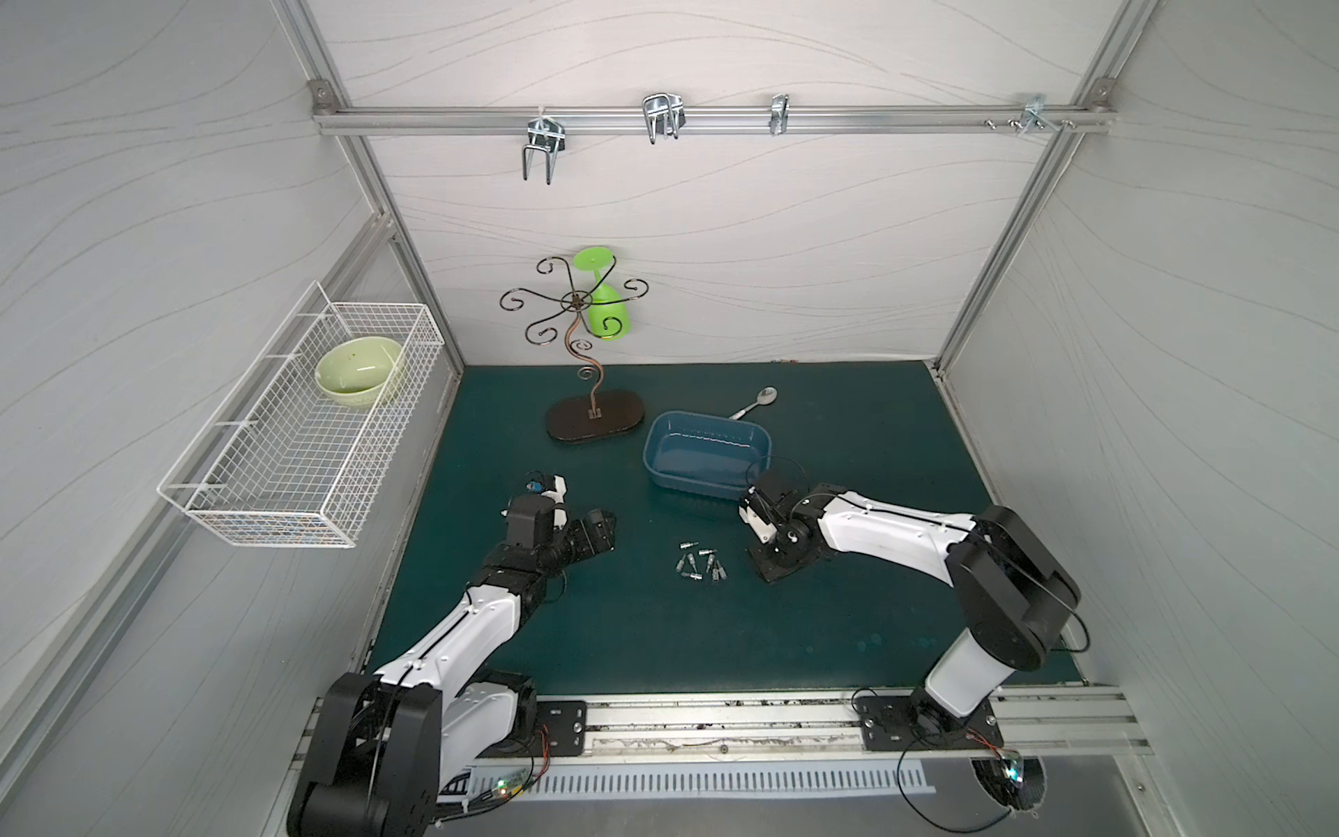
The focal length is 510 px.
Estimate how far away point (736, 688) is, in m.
0.784
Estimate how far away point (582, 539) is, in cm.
78.7
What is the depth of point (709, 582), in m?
0.896
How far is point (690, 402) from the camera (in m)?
1.156
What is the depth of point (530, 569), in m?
0.680
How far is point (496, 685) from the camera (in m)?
0.650
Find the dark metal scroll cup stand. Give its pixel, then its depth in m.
(575, 423), 1.093 m
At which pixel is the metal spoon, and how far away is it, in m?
(767, 395), 1.163 m
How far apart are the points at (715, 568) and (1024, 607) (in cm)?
51.9
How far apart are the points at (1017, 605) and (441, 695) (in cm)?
51.5
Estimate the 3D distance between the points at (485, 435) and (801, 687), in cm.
78.5
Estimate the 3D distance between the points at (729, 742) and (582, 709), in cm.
22.2
